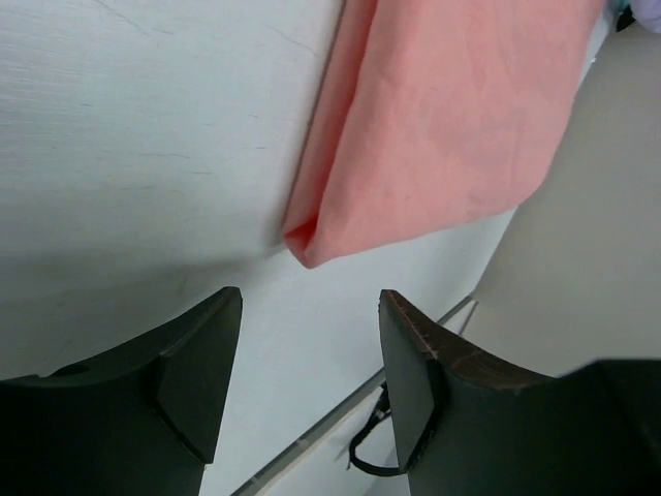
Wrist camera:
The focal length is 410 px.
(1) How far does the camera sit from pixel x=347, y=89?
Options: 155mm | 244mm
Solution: 155mm
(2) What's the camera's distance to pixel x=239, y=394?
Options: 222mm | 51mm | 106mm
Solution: 222mm
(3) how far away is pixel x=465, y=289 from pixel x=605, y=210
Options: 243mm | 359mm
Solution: 243mm
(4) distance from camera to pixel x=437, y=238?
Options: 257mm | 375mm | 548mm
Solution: 375mm
